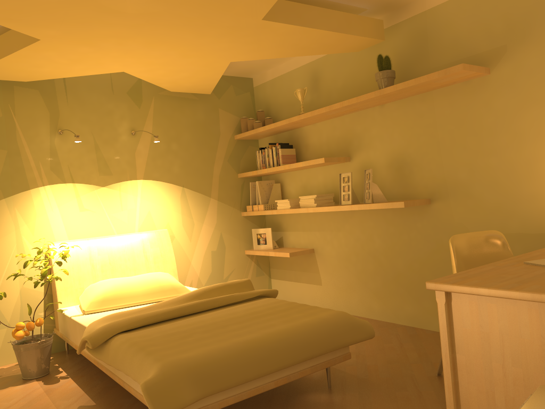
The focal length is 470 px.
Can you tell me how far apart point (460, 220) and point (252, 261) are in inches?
92.4

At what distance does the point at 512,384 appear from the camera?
153 cm

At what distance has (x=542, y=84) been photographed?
2.75m

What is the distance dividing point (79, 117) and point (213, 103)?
134 centimetres

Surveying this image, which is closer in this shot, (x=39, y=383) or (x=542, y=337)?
(x=542, y=337)

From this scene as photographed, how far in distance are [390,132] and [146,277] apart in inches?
87.4

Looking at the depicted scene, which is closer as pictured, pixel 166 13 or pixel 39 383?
pixel 166 13

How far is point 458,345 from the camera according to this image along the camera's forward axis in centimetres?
167

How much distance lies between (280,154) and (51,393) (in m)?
2.63

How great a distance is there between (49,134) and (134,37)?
142cm

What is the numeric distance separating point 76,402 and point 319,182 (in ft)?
8.62

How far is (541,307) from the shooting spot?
144cm

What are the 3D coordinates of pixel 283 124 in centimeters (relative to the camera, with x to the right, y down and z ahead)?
(10, -72, 424)

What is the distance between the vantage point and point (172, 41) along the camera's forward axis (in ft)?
10.1

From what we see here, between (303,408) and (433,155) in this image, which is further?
(433,155)

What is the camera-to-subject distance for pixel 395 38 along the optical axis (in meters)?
3.55

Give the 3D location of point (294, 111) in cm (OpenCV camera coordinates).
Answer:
(21, -90, 458)

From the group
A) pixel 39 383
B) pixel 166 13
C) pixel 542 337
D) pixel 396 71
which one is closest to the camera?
pixel 542 337

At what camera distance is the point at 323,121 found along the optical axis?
4.24 m

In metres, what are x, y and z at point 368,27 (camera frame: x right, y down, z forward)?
(0.68, -1.26, 3.36)

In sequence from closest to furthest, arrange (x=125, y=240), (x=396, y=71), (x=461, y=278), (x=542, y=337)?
(x=542, y=337) → (x=461, y=278) → (x=396, y=71) → (x=125, y=240)

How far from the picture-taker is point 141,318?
2624mm

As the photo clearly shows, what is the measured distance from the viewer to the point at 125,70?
11.8 feet
